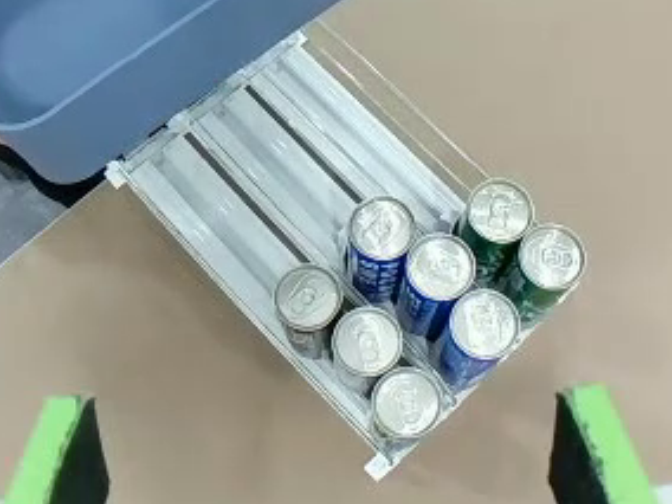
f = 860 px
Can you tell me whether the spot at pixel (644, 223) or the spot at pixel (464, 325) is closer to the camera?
The spot at pixel (464, 325) sits closer.

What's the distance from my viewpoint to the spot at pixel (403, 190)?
It's 31.0 in away.

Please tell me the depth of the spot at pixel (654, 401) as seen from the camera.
The spot at pixel (654, 401) sits about 29.0 in away.

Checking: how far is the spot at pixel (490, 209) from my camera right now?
25.2 in or so.

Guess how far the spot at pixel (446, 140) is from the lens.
About 31.8 in from the camera.

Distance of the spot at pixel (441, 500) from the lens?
It's roughly 28.0 in from the lens.

